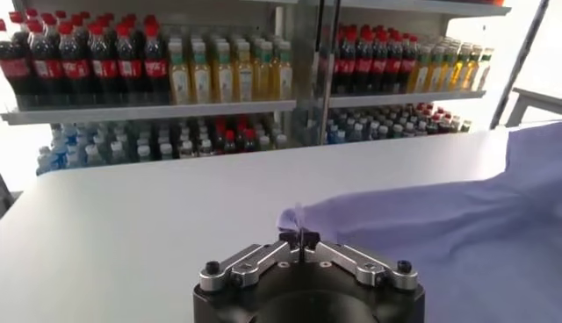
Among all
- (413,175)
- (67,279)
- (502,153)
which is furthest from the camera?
(502,153)

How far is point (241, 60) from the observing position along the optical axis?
0.977 meters

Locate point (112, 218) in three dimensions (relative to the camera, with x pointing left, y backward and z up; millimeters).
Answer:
(214, -365, -66)

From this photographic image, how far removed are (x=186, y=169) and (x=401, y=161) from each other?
389 mm

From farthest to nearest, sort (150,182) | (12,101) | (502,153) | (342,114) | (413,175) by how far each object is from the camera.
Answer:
1. (342,114)
2. (12,101)
3. (502,153)
4. (413,175)
5. (150,182)

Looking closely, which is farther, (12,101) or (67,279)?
(12,101)

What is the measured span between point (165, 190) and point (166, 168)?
64mm

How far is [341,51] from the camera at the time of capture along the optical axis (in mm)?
1083

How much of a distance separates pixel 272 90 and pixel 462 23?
45.53 inches

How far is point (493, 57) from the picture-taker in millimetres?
1322

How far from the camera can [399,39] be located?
1149 millimetres

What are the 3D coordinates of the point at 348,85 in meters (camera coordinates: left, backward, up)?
(-0.266, -1.151, 0.321)

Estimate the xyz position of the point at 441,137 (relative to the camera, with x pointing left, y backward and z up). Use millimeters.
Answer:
(-367, -661, 67)

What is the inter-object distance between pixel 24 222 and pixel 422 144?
68.3 centimetres

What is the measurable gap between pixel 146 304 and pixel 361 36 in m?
1.145

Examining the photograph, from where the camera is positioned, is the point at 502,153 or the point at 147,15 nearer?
the point at 502,153

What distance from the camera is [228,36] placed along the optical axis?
41.33 inches

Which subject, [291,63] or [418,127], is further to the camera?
[418,127]

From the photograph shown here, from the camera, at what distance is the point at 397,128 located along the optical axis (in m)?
1.321

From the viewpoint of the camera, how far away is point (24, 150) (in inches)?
44.87

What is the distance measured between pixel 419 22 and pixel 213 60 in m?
1.170

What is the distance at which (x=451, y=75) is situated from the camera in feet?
4.209

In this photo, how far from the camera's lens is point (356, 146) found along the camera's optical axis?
1.949 feet
